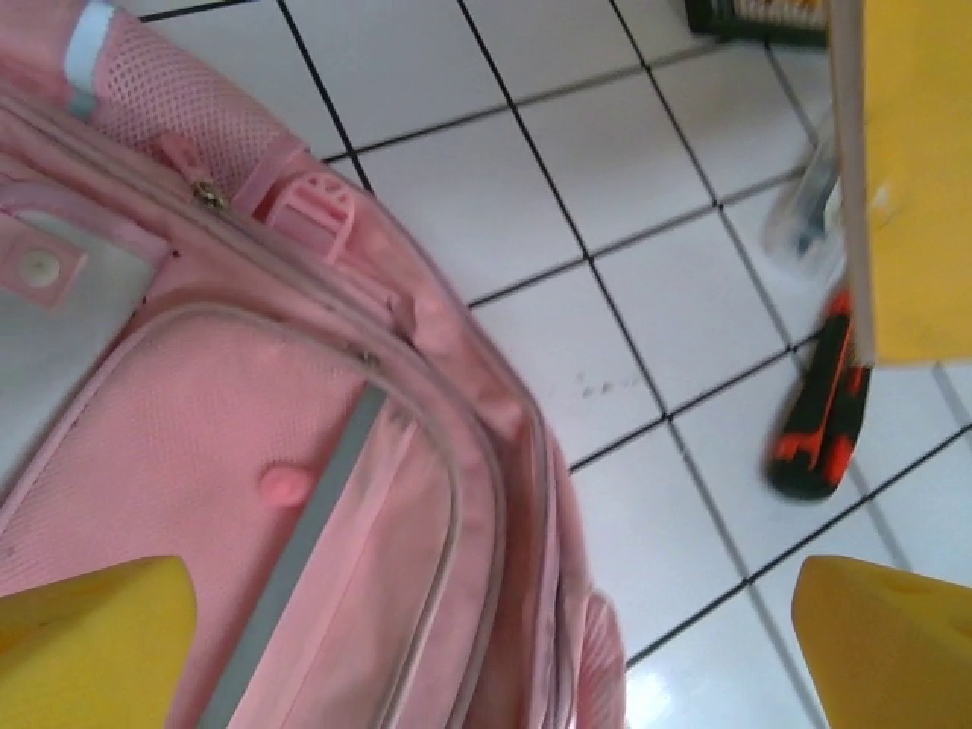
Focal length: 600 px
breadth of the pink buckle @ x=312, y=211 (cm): 3.3
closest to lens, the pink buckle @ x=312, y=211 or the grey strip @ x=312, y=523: grey strip
